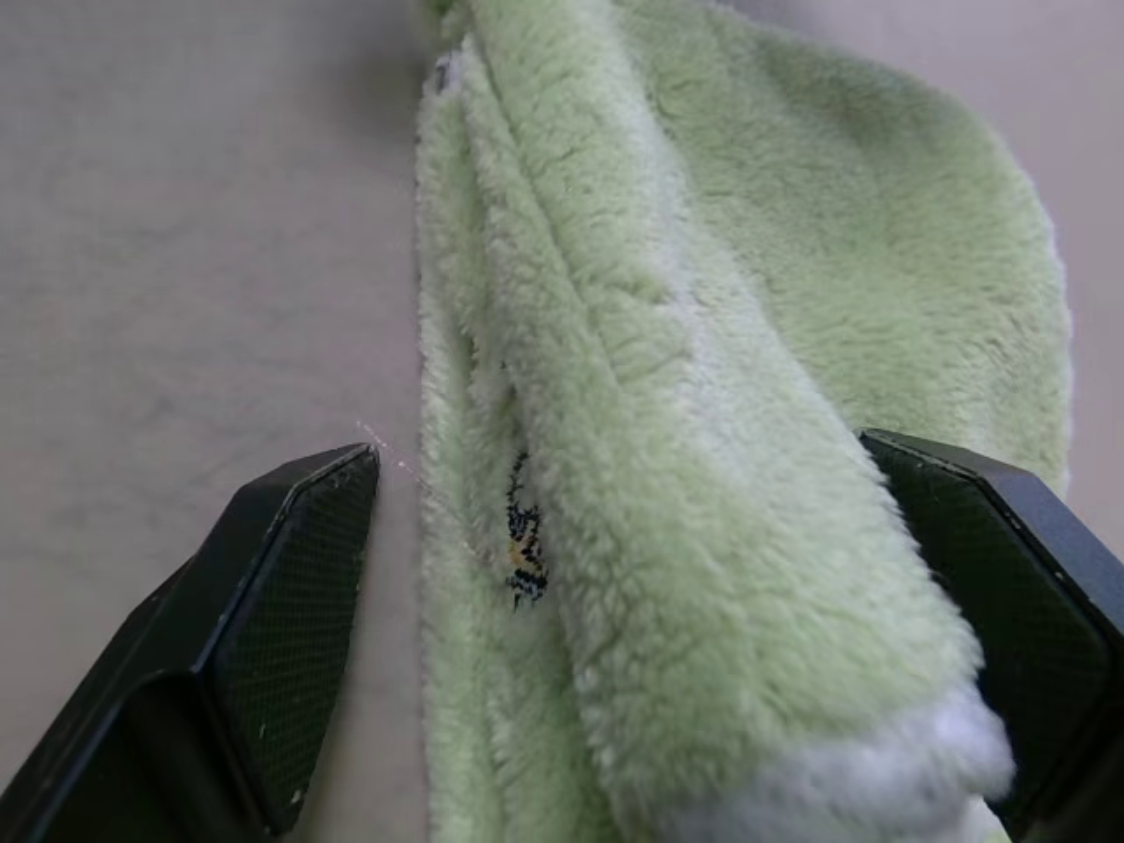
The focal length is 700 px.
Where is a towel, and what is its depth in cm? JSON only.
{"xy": [629, 246], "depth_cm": 6.7}
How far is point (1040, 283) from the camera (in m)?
0.110
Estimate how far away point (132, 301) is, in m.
0.097
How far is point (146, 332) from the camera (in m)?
0.097
